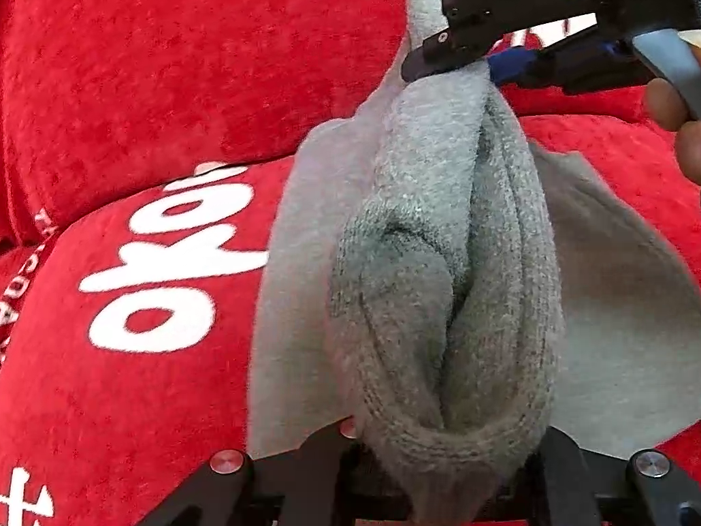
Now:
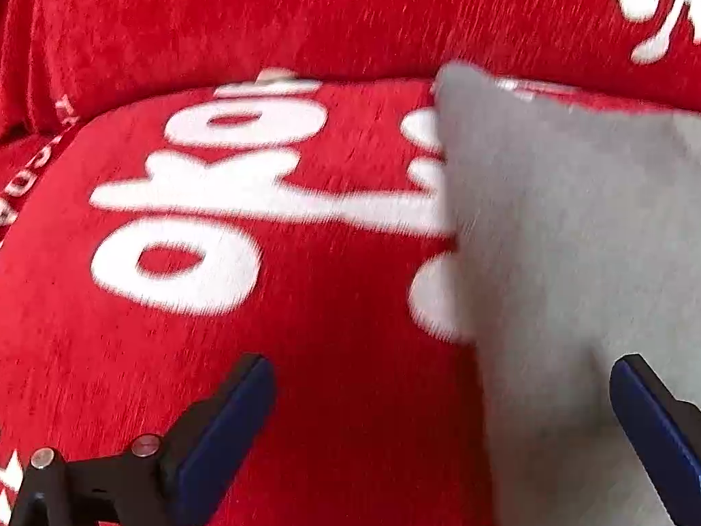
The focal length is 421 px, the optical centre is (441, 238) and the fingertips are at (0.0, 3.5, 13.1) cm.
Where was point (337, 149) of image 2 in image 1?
[264, 214]
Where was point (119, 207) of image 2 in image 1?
[104, 290]
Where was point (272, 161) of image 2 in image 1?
[216, 234]
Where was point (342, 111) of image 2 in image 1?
[264, 185]
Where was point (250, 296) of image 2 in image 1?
[212, 331]
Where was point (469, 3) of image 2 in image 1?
[342, 76]
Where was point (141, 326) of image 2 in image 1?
[134, 369]
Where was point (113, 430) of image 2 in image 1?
[122, 448]
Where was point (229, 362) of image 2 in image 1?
[202, 380]
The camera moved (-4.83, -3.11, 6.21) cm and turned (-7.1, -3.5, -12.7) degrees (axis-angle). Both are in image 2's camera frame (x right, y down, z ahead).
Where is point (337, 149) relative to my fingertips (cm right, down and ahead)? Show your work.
Same point in image 1: (264, 214)
Lens distortion: too large to triangulate
Depth ~ 26.7 cm
Right of the camera ~ -6.8 cm
Down from the camera ~ -5.8 cm
Offset = (right, down, depth) - fingertips = (-6.8, -5.8, 26.7) - (0.0, 3.5, 13.1) = (-6.8, -9.3, 13.6) cm
Would the fingertips close on that exact spot? no
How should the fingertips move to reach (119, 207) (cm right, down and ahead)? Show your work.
Same point in image 1: (104, 290)
Lens distortion: significant, but it mostly cancels in the depth
Corrected for the turn = (104, 290) rotated by (7.1, 3.5, 12.7) degrees = (146, 168)
Parallax in y = 168 - 207 = -39 px
Pixels from centre = 168 - 238 = -70 px
Depth = (focal length * move down - pixels from centre * move ahead) / parallax = (421 * (-3.11) - (-70) * 6.21) / (-39) = (-1309.31 - (-434.7)) / (-39) = -874.61 / (-39) = 22.4 cm
Right of the camera ~ -21.9 cm
Down from the camera ~ -2.1 cm
Offset = (right, down, depth) - fingertips = (-21.9, -2.1, 22.4) - (0.0, 3.5, 13.1) = (-21.9, -5.6, 9.3) cm
Would the fingertips close on that exact spot? no
